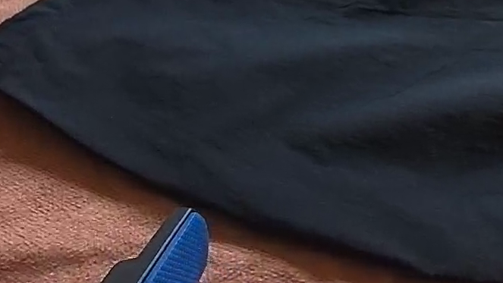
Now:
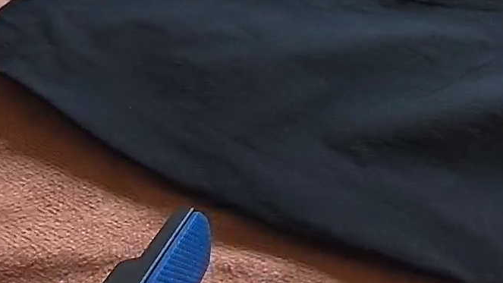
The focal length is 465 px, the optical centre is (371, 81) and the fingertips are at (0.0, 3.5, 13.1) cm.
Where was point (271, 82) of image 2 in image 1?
[240, 91]
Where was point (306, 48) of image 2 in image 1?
[272, 58]
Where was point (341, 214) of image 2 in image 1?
[302, 208]
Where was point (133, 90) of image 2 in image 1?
[114, 101]
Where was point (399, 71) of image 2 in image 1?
[359, 77]
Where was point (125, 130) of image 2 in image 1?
[107, 138]
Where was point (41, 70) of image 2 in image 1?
[31, 85]
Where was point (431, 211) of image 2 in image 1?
[387, 205]
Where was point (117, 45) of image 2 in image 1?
[100, 61]
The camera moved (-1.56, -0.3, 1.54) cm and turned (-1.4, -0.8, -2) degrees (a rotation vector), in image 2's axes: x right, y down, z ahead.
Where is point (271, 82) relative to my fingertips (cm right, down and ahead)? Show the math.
Same point in image 1: (240, 91)
Lens distortion: too large to triangulate
Depth by eye: about 19.2 cm
Right of the camera = (x - centre x) * depth / focal length = (271 - 371) * 19.2 / 465 = -4.1 cm
Down from the camera = (y - centre y) * depth / focal length = (82 - 81) * 19.2 / 465 = 0.0 cm
Offset = (right, down, depth) - fingertips = (-4.1, 0.0, 19.2) - (0.0, 3.5, 13.1) = (-4.1, -3.5, 6.1) cm
Between the fingers? no
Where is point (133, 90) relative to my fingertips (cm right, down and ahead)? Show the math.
Same point in image 1: (114, 101)
Lens distortion: too large to triangulate
Depth by eye: about 17.1 cm
Right of the camera: about -9.7 cm
Down from the camera: about 0.3 cm
Offset = (right, down, depth) - fingertips = (-9.7, 0.3, 17.1) - (0.0, 3.5, 13.1) = (-9.7, -3.2, 4.0) cm
Between the fingers? no
